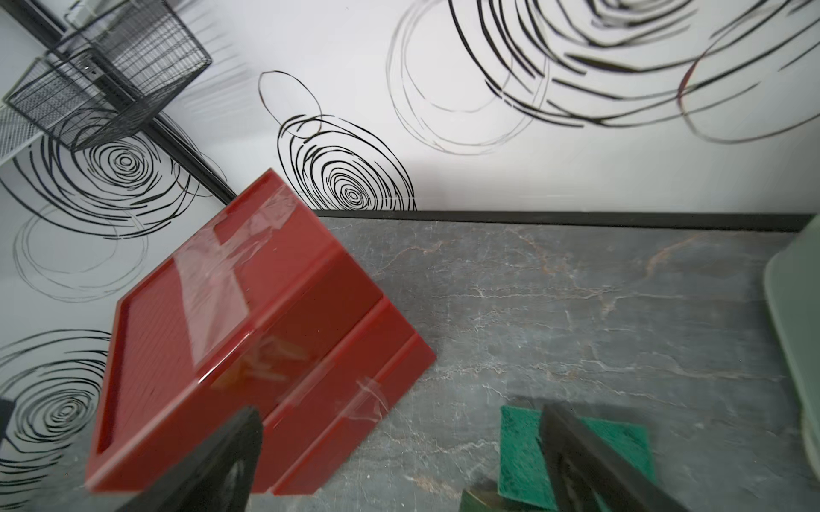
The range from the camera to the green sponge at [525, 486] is 9.7 inches.
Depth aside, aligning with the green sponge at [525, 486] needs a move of 4.2 inches right and 7.5 inches down.
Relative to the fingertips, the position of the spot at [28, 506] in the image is lower.
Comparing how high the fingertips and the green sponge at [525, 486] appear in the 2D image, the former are higher.
